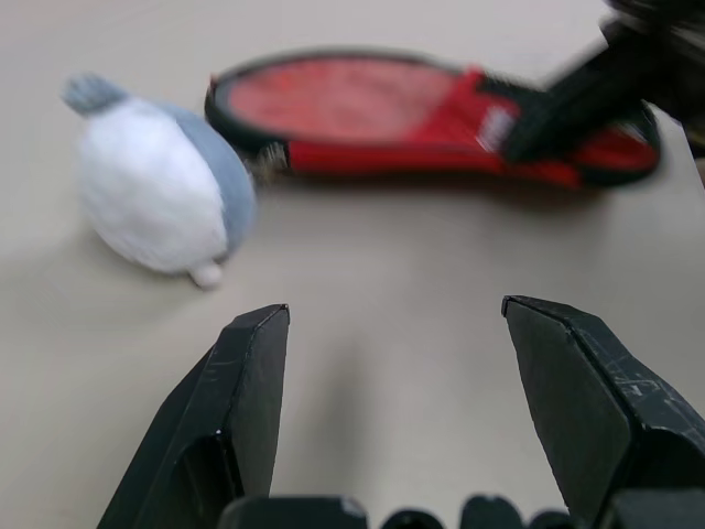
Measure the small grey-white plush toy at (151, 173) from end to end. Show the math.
Actual span ≈ 6.7 cm
Edges: (121, 254), (177, 106)
Span in pixels = sqrt((177 - 121)^2 + (254 - 106)^2) = 158 px
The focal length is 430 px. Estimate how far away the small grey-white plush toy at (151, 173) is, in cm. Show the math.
Distance = focal length * actual span / span in pixels = 430 * 6.7 / 158 = 18.2 cm
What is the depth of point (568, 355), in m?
0.075
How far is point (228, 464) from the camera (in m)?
0.062
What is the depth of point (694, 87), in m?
0.166
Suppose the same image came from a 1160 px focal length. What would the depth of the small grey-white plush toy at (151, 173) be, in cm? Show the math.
Distance = focal length * actual span / span in pixels = 1160 * 6.7 / 158 = 49.2 cm
